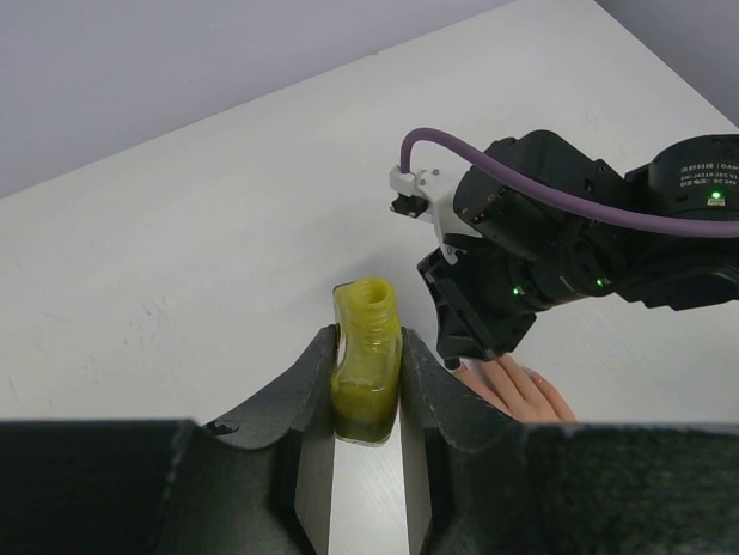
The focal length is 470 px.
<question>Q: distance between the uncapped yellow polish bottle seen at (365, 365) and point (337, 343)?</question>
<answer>2.1 cm.</answer>
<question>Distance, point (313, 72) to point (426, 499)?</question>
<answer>68.9 cm.</answer>
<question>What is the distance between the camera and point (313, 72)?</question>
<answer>67.6 cm.</answer>
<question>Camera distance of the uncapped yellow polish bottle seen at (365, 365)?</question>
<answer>11.9 cm.</answer>
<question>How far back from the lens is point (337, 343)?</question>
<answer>13.8 cm.</answer>
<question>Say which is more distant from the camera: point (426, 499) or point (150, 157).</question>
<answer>Point (150, 157).</answer>
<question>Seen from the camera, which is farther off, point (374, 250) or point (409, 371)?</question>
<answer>Point (374, 250).</answer>
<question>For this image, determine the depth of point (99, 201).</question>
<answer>57.4 cm.</answer>
